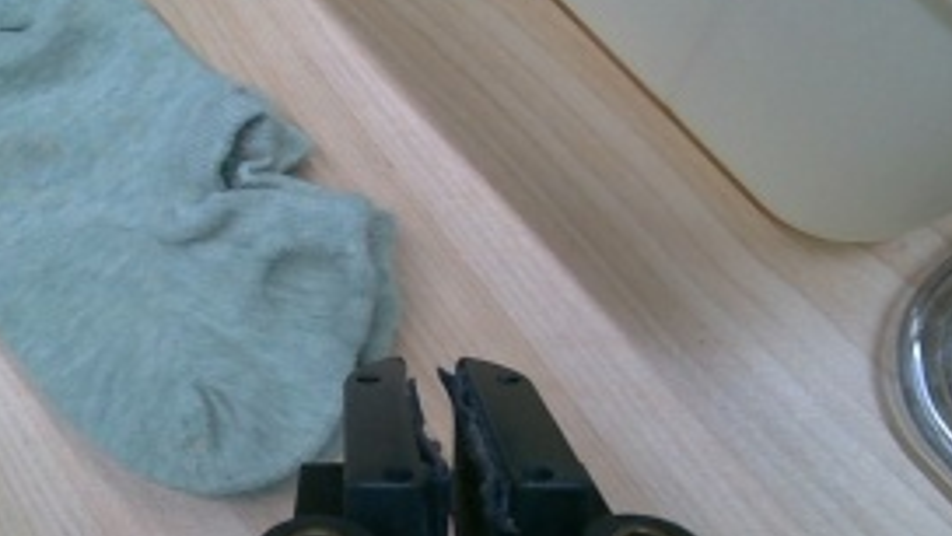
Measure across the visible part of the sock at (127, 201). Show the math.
Physical span: about 8.1 cm
Edges: (3, 338), (234, 84)
Span in pixels = sqrt((234 - 3)^2 + (338 - 84)^2) = 343 px
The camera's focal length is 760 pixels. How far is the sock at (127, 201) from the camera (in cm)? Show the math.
Distance = focal length * physical span / span in pixels = 760 * 8.1 / 343 = 17.9 cm
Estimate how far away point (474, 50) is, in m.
0.189
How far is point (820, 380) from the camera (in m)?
0.167
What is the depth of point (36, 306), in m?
0.178
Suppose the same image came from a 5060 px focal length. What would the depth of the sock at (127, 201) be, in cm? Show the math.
Distance = focal length * physical span / span in pixels = 5060 * 8.1 / 343 = 119.5 cm
